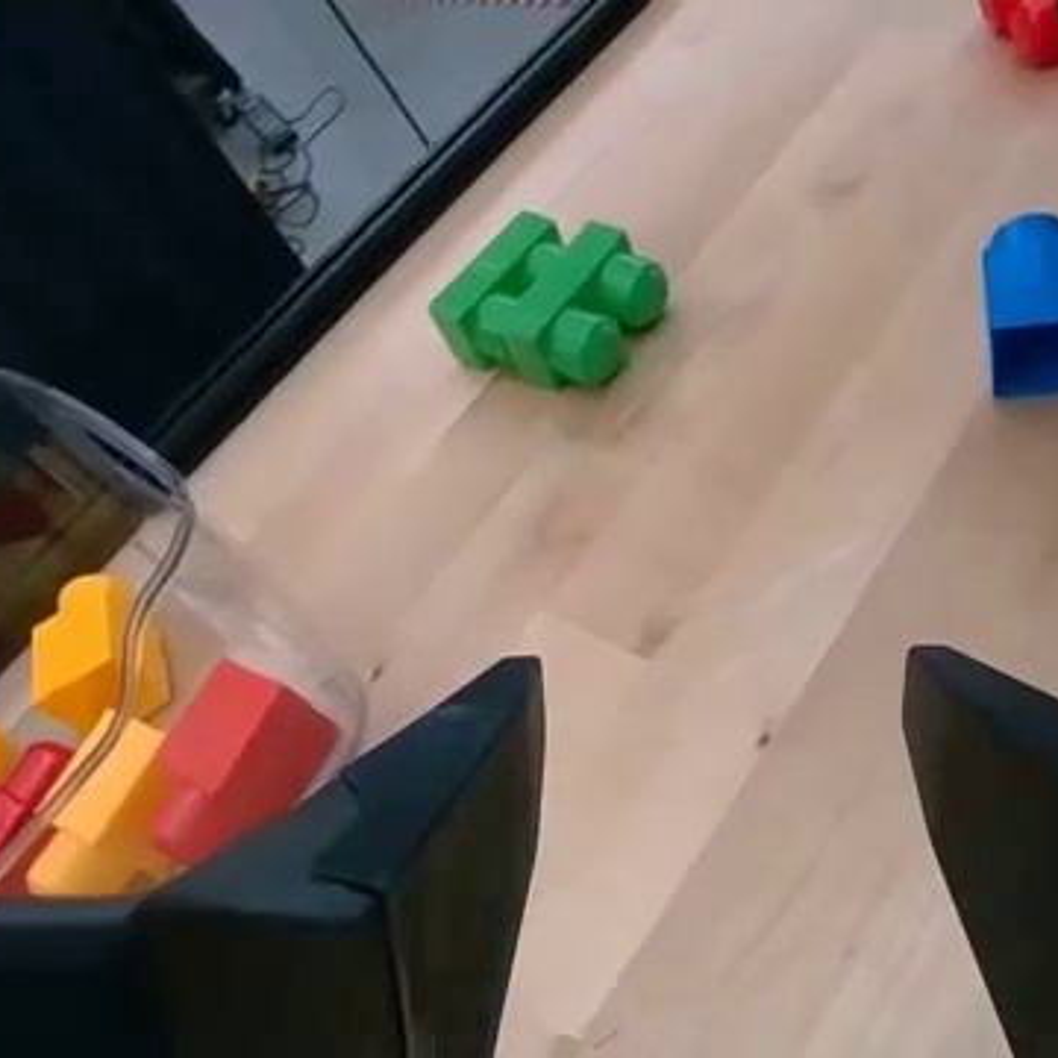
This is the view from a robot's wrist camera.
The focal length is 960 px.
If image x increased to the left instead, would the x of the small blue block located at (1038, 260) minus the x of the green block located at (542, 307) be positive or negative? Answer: Negative.
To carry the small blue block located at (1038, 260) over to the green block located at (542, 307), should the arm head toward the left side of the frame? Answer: Yes.
